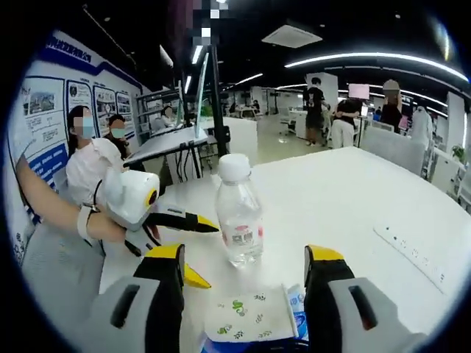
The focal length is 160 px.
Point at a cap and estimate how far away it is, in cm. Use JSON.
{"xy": [234, 165], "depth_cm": 15.1}
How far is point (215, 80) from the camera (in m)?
0.46
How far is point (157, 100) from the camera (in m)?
3.48
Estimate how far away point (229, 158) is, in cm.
15.5
